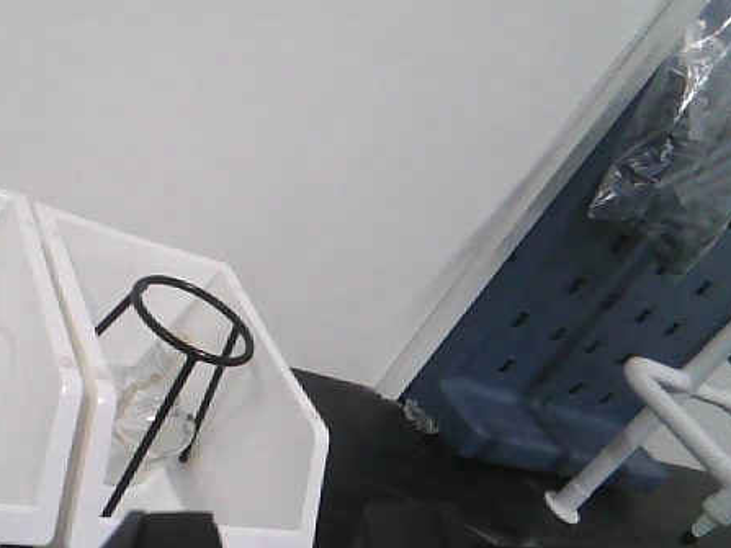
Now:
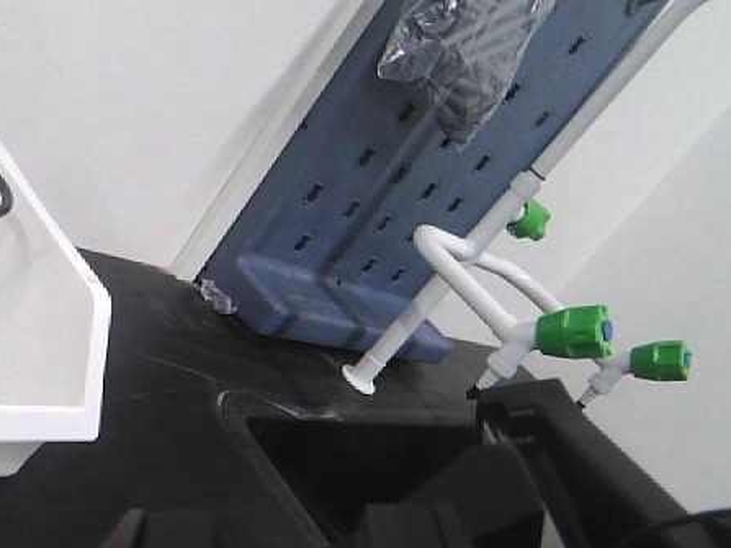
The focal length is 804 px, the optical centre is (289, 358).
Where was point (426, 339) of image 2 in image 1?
[638, 467]
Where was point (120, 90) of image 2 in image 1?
[342, 234]
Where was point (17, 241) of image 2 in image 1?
[252, 375]
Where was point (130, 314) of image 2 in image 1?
[338, 434]
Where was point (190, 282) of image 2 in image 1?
[394, 401]
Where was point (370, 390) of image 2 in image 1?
[574, 519]
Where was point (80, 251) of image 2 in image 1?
[297, 371]
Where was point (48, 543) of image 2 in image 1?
out of view
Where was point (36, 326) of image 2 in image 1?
[264, 453]
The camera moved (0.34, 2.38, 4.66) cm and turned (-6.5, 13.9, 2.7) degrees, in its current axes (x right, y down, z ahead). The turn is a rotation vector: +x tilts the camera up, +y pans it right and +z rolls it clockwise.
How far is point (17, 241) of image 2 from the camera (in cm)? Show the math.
Same point in image 1: (252, 375)
Lens distortion: small
Corrected for the turn = (252, 375) rotated by (6.5, -13.9, -2.7) degrees = (48, 289)
Shift in y = 289 − 241 = 48 px
Pixels from centre = 289 − 358 = -69 px
Depth = (focal length × move down − pixels from centre × move ahead) / shift = (804 × 2.38 − (-69) × 4.66) / 48 = (1913.52 − (-321.54)) / 48 = 2235.06 / 48 = 46.6 cm
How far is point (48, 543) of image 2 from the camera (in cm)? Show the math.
Same point in image 1: out of view, so can't triangulate
Depth ≈ 42.5 cm
